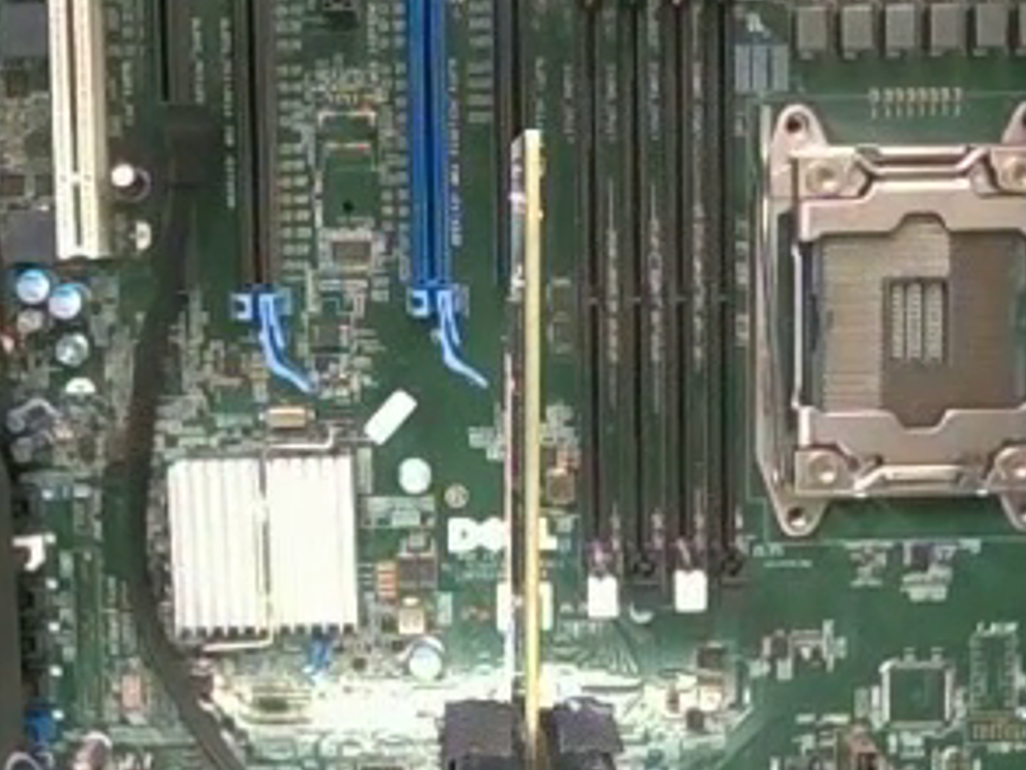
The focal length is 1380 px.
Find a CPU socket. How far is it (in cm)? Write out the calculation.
Position in the image: (912, 295)
Endpoints: (917, 145), (917, 495)
Apparent size = 495 − 145 = 350 px
Real size ≈ 8.4 cm
Distance from the camera = focal length × real size / apparent size = 1380 × 8.4 / 350 = 33.1 cm
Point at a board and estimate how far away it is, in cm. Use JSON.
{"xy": [943, 642], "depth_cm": 33.8}
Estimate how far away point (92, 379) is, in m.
0.34
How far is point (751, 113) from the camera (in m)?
0.33
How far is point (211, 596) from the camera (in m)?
0.33
